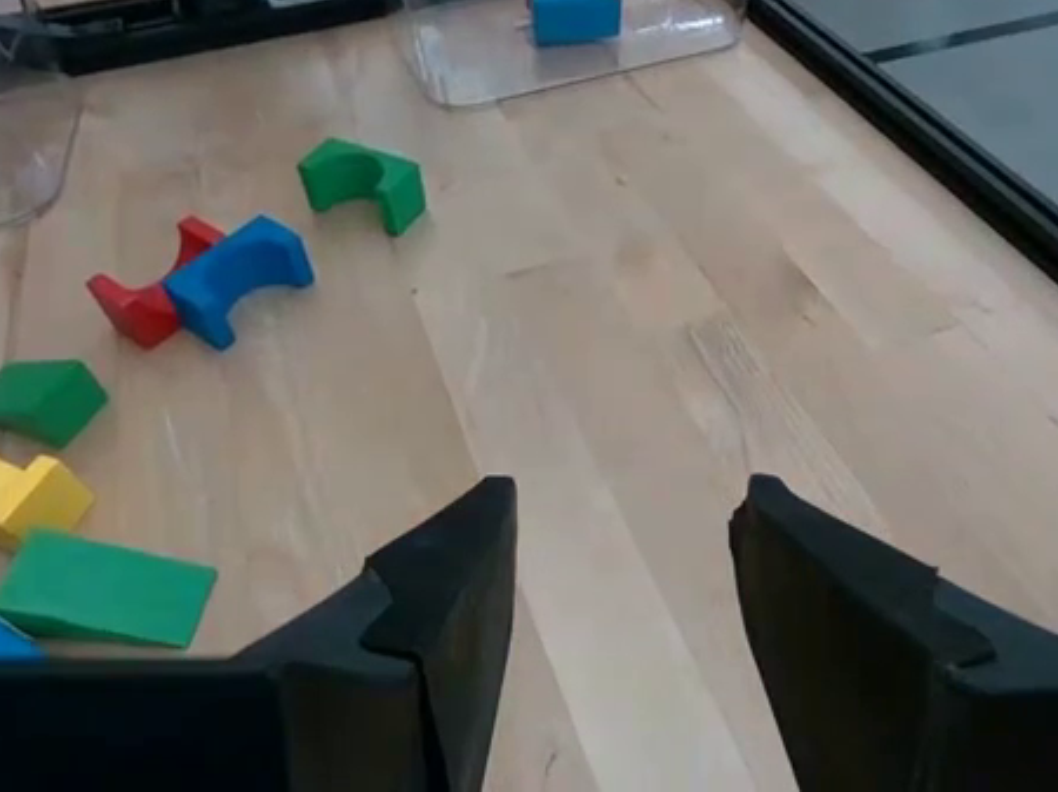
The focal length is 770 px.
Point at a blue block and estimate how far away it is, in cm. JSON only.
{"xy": [257, 259], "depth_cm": 37.1}
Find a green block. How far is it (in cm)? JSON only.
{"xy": [43, 396], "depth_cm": 31.4}
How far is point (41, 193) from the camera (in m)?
0.44
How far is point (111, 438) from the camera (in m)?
0.33
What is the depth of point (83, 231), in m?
0.42
